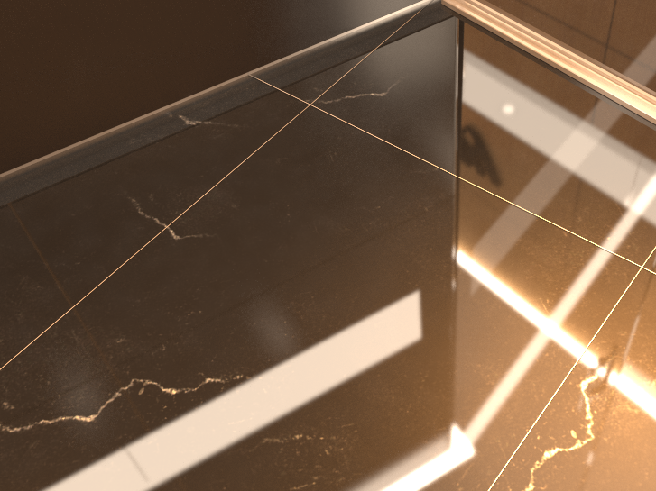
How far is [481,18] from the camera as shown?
7.85 feet

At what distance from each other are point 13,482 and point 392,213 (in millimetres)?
1011

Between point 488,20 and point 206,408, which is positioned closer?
point 206,408

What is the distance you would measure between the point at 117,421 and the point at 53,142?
826 millimetres

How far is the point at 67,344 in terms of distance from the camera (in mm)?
1828

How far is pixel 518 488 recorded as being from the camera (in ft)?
4.95

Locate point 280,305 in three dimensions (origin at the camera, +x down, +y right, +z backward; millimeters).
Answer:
(136, -108, -1831)

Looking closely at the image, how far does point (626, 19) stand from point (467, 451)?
1.18 m

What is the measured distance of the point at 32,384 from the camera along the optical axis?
177 centimetres

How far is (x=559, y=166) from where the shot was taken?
201cm

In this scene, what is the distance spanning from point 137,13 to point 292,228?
2.17 ft

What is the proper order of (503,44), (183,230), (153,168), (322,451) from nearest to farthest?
1. (322,451)
2. (183,230)
3. (153,168)
4. (503,44)

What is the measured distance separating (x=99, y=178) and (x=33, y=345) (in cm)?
51

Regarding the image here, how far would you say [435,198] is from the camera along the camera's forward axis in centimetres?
198

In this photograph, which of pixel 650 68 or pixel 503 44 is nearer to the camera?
pixel 650 68

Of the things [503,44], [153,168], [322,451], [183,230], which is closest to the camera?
[322,451]

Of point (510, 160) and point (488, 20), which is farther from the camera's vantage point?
point (488, 20)

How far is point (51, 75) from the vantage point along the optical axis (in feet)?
6.56

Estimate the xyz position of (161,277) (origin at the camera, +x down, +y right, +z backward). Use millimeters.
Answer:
(76, -392, -1919)

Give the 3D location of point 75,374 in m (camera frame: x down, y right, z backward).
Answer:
(0.28, -0.55, -1.78)

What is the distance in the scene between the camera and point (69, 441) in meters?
1.68

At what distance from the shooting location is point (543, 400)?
161 cm

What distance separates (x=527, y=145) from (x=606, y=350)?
0.63 metres
